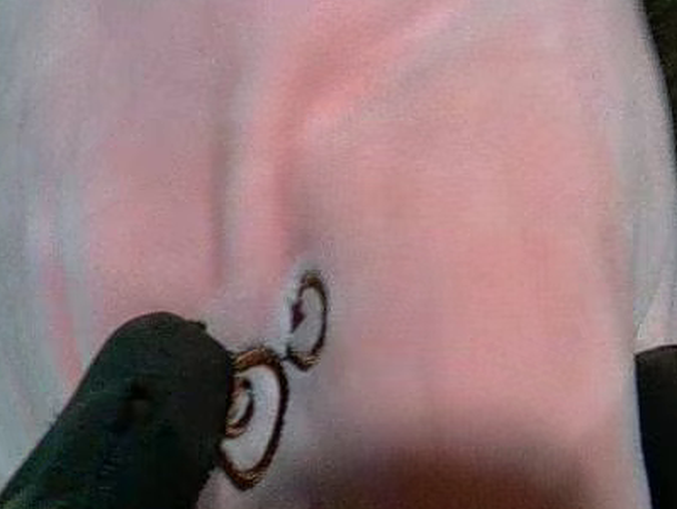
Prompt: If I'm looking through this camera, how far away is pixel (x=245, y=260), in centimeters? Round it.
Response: 10 cm

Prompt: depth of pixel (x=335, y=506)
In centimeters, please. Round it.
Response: 8 cm

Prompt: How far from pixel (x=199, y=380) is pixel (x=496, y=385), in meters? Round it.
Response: 0.04 m

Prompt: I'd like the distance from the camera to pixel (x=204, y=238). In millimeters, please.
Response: 106 mm

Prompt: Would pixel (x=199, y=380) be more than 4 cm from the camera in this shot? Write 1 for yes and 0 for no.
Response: 1

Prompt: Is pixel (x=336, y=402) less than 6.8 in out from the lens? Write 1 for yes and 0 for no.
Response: 1

